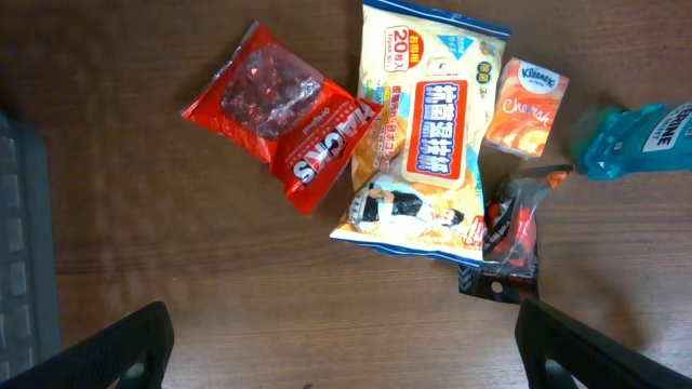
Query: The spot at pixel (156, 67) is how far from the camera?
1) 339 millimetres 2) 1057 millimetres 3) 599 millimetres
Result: 1
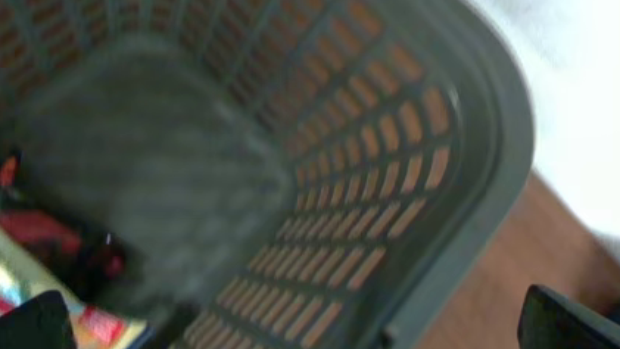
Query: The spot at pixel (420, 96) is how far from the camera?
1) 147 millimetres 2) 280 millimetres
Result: 2
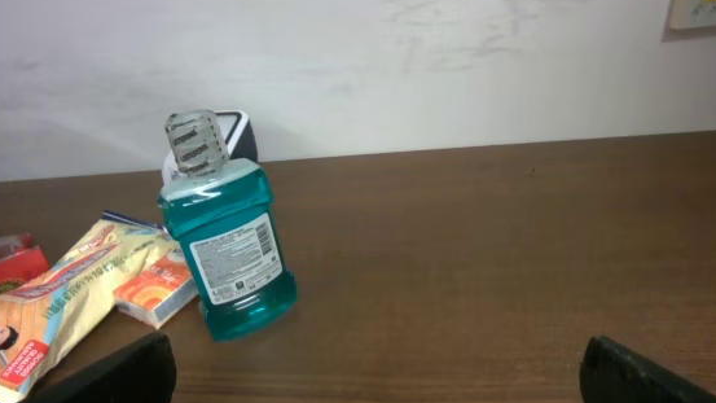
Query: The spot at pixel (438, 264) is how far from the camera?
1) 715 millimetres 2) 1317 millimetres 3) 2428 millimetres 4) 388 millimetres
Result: 4
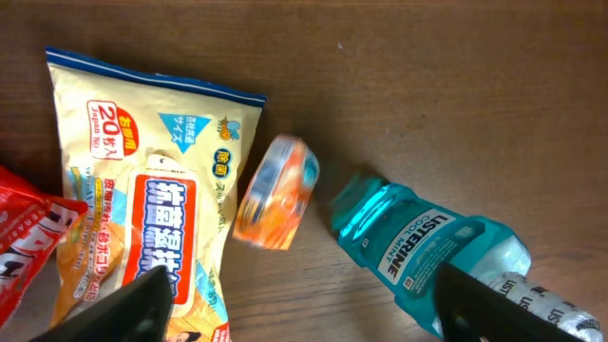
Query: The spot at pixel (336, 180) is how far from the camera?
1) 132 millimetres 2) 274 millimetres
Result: 2
